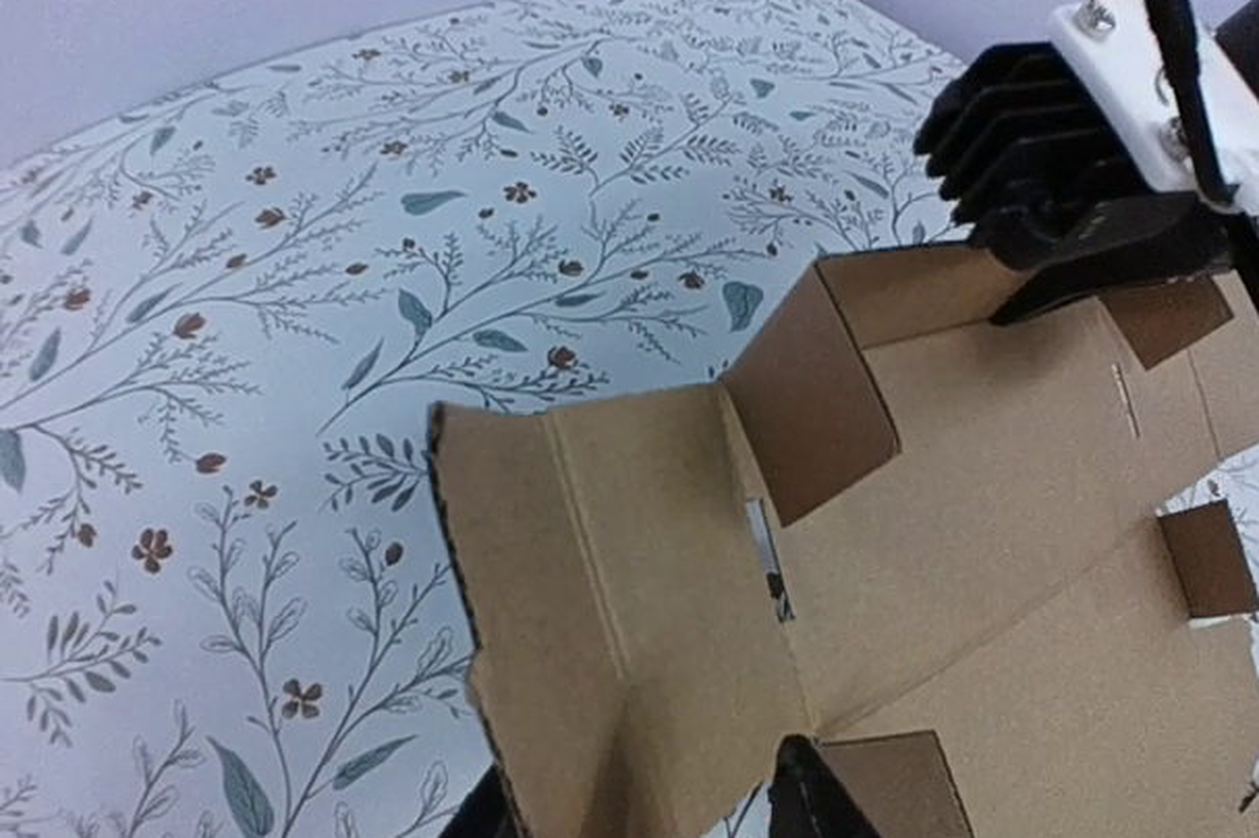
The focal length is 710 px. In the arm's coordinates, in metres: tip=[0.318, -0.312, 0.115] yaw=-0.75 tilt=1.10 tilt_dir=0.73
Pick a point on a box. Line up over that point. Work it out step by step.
Box: at (950, 478)
Going straight down, the gripper lands at: (643, 783)
Offset right in the picture ≈ 0.090 m
Offset up in the picture ≈ 0.082 m
Picture right, in the arm's axes = (cos(yaw), sin(yaw)) = (cos(-0.75), sin(-0.75)) = (0.732, -0.682)
Picture up, in the arm's axes = (-sin(yaw), cos(yaw)) = (0.682, 0.732)
Move = offset right · picture right + offset up · picture up = 0.090 · (0.732, -0.682) + 0.082 · (0.682, 0.732) = (0.122, -0.001) m
Target = tip + move = (0.318, -0.312) + (0.122, -0.001) = (0.440, -0.313) m
Distance to move = √(0.122² + (-0.001)²) = 0.122 m
Lined up before the move (within 0.02 m)? 0.122 ≥ 0.02, so no
